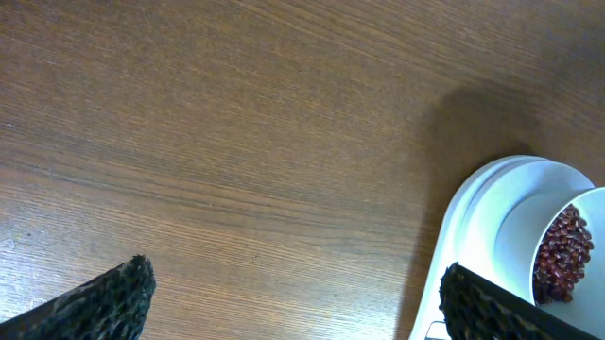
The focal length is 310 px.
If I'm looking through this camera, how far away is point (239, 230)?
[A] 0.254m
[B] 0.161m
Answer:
A
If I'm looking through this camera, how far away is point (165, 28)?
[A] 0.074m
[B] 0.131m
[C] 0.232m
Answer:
C
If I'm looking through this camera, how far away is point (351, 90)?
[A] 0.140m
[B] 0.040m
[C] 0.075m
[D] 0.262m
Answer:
D
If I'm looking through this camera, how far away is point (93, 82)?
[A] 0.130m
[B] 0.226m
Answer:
B
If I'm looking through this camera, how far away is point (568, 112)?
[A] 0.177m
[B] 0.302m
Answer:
B
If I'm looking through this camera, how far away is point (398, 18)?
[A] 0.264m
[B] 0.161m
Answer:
A
